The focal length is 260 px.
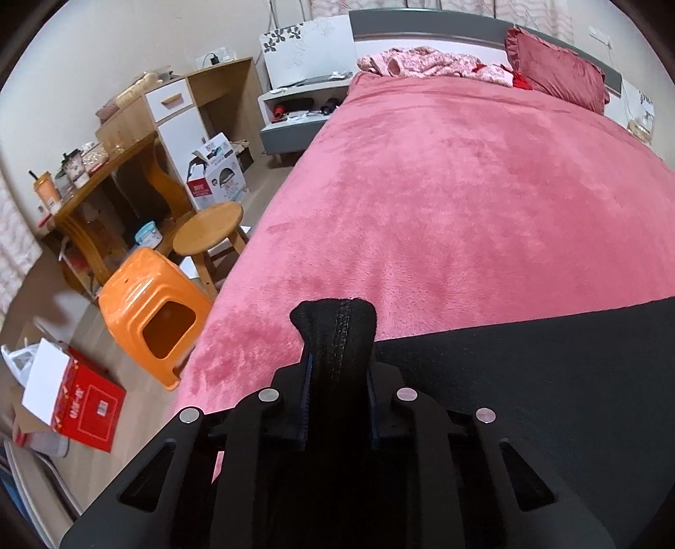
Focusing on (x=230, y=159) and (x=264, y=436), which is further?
(x=230, y=159)

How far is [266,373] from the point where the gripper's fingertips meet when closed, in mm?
42

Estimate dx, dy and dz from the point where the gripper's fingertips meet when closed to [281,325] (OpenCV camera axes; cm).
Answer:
(-3.3, -0.9, 2.1)

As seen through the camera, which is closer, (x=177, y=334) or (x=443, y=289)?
(x=443, y=289)

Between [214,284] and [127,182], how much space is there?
32.12 inches

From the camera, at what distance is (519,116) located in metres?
0.341

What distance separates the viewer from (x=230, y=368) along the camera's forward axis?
14.0cm

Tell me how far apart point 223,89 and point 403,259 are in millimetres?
1845

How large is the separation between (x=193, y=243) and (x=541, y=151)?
817 millimetres

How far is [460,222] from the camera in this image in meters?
0.173

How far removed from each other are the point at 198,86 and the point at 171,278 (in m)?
1.211

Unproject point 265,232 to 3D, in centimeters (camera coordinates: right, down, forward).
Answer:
(-6.4, -4.4, 22.0)

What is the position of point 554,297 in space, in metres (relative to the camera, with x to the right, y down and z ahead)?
(0.133, 0.009, 0.118)

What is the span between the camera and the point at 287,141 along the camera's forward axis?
122.7cm

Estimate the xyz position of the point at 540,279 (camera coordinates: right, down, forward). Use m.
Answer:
(0.129, -0.002, 0.128)

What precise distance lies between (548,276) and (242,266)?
226 millimetres

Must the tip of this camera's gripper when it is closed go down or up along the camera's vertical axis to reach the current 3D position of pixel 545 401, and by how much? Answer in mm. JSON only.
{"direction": "down", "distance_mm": 23}

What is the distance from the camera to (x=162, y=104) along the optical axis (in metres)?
0.703

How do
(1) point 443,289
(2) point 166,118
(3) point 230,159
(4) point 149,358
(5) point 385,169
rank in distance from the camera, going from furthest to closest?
(3) point 230,159
(2) point 166,118
(4) point 149,358
(5) point 385,169
(1) point 443,289

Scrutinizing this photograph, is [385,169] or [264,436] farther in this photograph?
[385,169]

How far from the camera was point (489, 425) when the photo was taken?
0.060 meters

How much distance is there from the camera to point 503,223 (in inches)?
6.43

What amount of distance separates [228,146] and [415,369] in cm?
128.7

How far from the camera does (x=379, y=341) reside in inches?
5.03

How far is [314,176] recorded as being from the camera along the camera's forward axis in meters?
0.262

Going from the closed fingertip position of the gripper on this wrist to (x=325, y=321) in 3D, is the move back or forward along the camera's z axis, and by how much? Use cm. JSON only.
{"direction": "back", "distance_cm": 2.0}

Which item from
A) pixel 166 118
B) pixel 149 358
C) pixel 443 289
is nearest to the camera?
pixel 443 289
